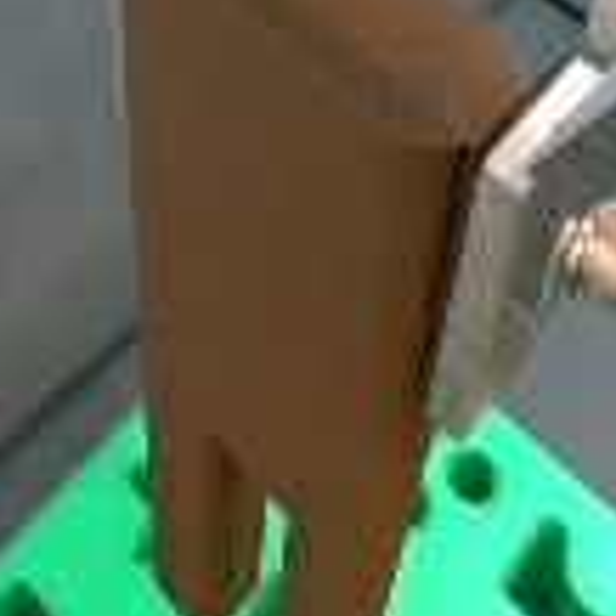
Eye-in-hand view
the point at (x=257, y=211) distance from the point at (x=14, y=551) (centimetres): 25.8
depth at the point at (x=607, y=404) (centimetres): 47.3
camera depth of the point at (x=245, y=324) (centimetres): 15.9
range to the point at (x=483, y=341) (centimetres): 12.8
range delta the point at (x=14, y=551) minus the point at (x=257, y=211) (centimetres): 21.4
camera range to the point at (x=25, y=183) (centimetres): 44.1
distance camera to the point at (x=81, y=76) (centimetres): 45.6
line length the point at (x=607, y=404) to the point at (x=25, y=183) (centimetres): 31.2
